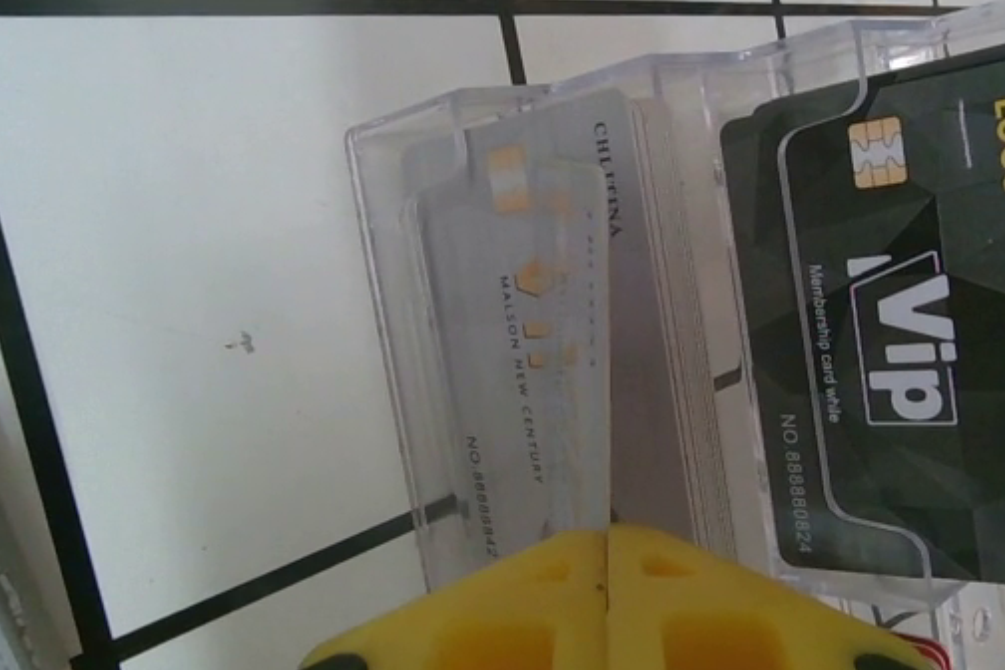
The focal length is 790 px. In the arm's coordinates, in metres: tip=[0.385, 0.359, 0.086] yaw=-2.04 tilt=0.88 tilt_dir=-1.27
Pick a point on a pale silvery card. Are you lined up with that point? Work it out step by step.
Pale silvery card: pixel (521, 337)
Spot straight below the gripper: (363, 504)
Gap right in the picture ≈ 0.006 m
Gap up in the picture ≈ 0.029 m
Picture right, in the arm's axes = (cos(yaw), sin(yaw)) = (cos(-2.04), sin(-2.04)) = (-0.452, -0.892)
Picture up, in the arm's axes = (-sin(yaw), cos(yaw)) = (0.892, -0.452)
Move = gap right · picture right + gap up · picture up = 0.006 · (-0.452, -0.892) + 0.029 · (0.892, -0.452) = (0.023, -0.018) m
Target = tip + move = (0.385, 0.359) + (0.023, -0.018) = (0.408, 0.341) m
Length of the move = √(0.023² + (-0.018)²) = 0.029 m
Lined up (within 0.02 m)? 0.029 ≥ 0.02, so no
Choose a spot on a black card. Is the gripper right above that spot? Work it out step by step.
Black card: pixel (940, 337)
Spot straight below the gripper: (363, 504)
Gap right in the picture ≈ 0.050 m
Gap up in the picture ≈ 0.028 m
Picture right, in the arm's axes = (cos(yaw), sin(yaw)) = (cos(-2.04), sin(-2.04)) = (-0.452, -0.892)
Picture up, in the arm's axes = (-sin(yaw), cos(yaw)) = (0.892, -0.452)
Move = gap right · picture right + gap up · picture up = 0.050 · (-0.452, -0.892) + 0.028 · (0.892, -0.452) = (0.002, -0.057) m
Target = tip + move = (0.385, 0.359) + (0.002, -0.057) = (0.387, 0.302) m
Length of the move = √(0.002² + (-0.057)²) = 0.057 m
Lined up (within 0.02 m)? 0.057 ≥ 0.02, so no
